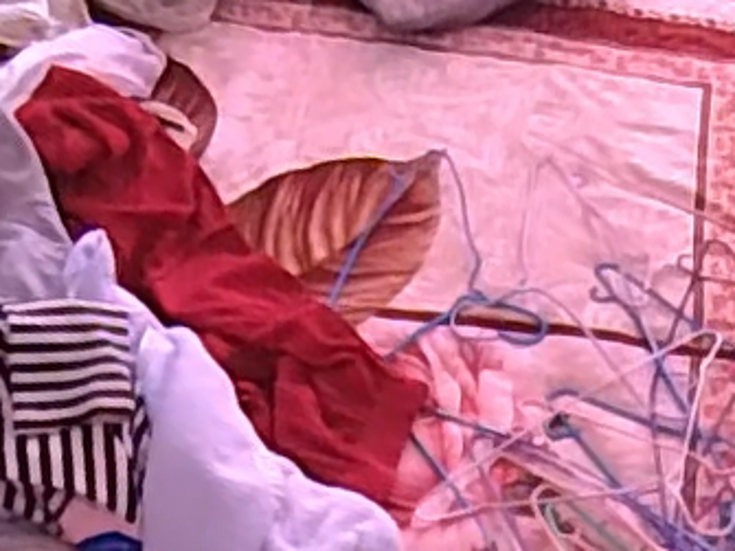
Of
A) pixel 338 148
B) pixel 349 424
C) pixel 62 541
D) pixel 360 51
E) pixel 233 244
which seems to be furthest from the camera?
pixel 360 51

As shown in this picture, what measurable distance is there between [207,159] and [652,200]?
53.4 cm

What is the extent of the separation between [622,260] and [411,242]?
0.24 meters

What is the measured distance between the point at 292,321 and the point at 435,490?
227 mm

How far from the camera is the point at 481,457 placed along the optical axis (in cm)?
120.6

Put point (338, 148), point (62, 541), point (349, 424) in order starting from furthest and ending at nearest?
point (338, 148) → point (349, 424) → point (62, 541)

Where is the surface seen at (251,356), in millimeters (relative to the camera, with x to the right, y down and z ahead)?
(-113, 80, 1236)

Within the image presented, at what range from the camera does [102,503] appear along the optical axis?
1017 millimetres

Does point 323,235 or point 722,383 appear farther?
point 323,235

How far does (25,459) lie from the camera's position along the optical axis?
1.02 meters

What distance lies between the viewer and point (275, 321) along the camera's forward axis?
4.120 feet

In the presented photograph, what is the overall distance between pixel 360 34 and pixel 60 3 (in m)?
0.39

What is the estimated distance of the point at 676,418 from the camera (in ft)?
4.02

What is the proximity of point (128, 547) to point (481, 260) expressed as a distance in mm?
542

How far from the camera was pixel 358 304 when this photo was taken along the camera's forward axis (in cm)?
133.4

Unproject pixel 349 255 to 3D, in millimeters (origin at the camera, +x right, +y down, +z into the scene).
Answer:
(-19, -22, 1395)

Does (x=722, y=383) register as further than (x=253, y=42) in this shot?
No

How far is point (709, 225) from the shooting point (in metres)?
1.44

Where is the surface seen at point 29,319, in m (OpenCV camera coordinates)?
(-0.275, 0.036, 1.051)

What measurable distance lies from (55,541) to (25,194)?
403 millimetres

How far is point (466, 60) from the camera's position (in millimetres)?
1663

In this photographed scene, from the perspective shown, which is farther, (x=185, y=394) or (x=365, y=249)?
(x=365, y=249)

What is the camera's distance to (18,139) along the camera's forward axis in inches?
50.45
